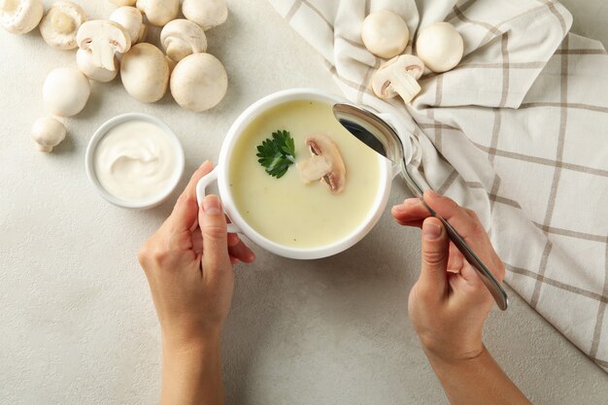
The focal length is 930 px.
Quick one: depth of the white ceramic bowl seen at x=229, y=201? 673 mm
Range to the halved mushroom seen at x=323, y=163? 673 mm
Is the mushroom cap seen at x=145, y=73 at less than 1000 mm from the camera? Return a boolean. true
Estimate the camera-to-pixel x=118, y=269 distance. 756 mm
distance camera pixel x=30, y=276 756 mm
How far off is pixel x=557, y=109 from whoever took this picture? 729 mm
